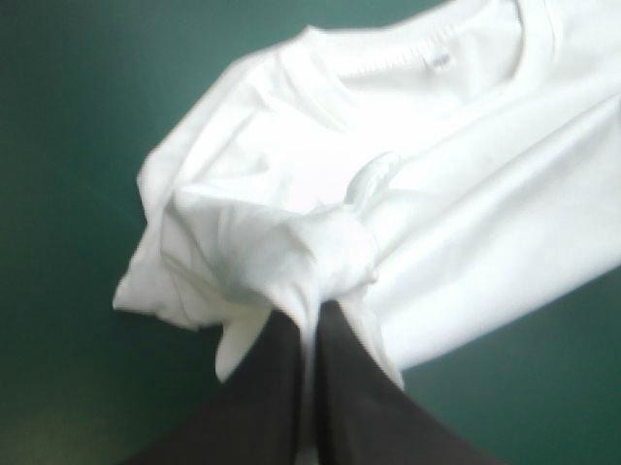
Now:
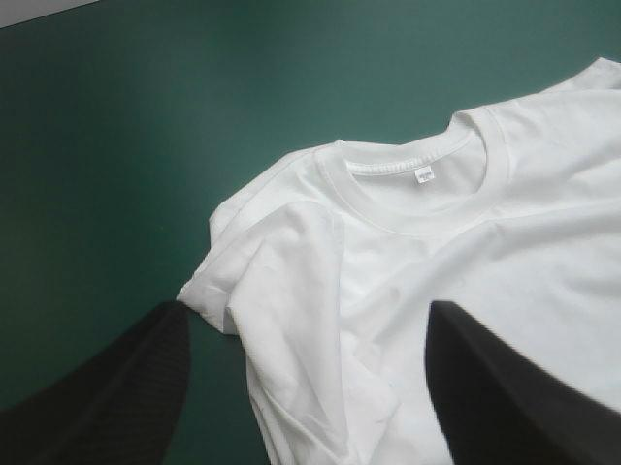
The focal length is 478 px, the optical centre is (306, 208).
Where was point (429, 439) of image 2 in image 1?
out of view
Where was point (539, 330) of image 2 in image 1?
out of view
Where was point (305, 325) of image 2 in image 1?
out of view
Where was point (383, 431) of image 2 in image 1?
out of view
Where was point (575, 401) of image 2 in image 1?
on the gripper
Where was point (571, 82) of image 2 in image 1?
out of view
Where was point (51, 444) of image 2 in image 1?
on the gripper
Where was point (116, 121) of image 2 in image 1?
[14, 90]
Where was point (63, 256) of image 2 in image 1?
out of view
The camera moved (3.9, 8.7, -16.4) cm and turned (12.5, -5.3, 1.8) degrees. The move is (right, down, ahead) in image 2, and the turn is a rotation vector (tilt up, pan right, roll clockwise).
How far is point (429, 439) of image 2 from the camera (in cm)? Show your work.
Same point in image 1: out of view, so can't triangulate
Estimated depth ≈ 35.3 cm
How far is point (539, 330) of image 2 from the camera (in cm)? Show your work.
Same point in image 1: out of view, so can't triangulate
Estimated depth ≈ 38.9 cm
